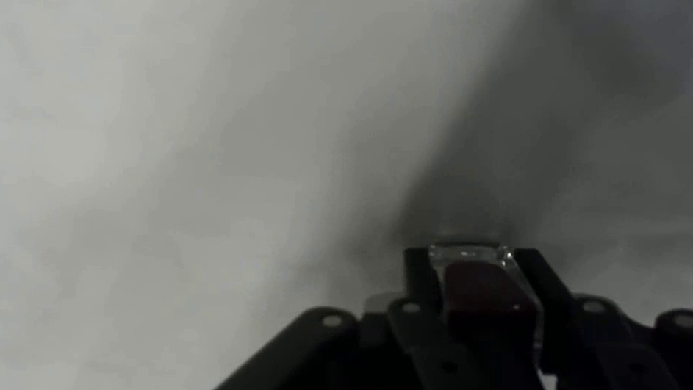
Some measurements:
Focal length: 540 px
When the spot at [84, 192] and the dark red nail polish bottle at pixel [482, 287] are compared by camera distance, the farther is the spot at [84, 192].
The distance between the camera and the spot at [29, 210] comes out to 7.3 inches.
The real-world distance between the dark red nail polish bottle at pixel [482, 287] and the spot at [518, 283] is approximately 0.4 inches.
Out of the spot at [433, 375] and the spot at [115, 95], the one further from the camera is the spot at [115, 95].
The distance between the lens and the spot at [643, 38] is 5.9 inches.
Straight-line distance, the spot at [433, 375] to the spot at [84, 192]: 5.4 inches.
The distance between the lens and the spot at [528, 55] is 6.1 inches.
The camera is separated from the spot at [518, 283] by 5.5 inches.
